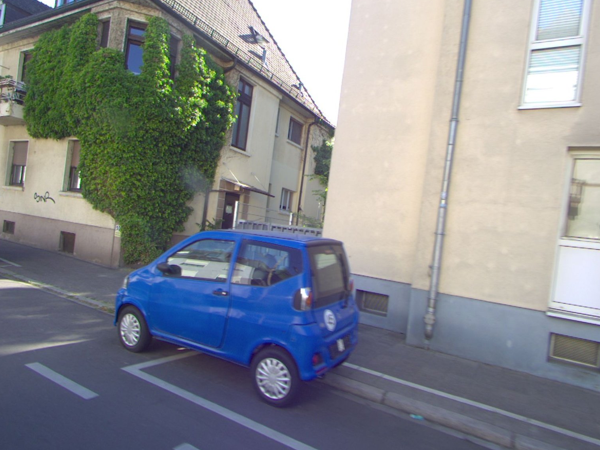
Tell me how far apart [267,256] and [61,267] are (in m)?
7.95

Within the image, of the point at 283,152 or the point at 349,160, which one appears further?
the point at 283,152

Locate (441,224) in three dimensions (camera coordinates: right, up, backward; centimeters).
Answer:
(214, 0, -599)

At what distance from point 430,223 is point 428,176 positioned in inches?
28.3

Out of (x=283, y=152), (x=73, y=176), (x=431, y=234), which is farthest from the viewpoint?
(x=283, y=152)

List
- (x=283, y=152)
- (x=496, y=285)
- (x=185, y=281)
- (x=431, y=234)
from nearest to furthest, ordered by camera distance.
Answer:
1. (x=185, y=281)
2. (x=496, y=285)
3. (x=431, y=234)
4. (x=283, y=152)

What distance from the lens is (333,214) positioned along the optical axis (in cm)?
771

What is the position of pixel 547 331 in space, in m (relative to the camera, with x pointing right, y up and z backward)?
(3.34, -1.39, -5.34)

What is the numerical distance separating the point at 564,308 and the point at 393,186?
3140 mm

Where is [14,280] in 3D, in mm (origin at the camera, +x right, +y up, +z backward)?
(-5700, -1070, -7613)

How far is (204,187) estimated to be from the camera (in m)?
13.0

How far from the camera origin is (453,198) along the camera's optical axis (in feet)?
19.9

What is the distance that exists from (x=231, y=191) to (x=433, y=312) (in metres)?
9.27

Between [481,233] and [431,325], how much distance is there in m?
1.51

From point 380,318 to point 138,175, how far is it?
7.35 meters

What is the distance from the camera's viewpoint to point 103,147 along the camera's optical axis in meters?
10.2

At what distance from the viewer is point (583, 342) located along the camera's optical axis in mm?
5348

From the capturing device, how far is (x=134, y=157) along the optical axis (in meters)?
10.3

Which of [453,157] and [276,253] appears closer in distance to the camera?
[276,253]

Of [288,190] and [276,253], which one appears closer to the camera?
[276,253]

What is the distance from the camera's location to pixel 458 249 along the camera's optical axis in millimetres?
5980

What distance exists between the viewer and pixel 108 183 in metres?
10.2

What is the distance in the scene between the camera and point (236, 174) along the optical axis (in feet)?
45.4
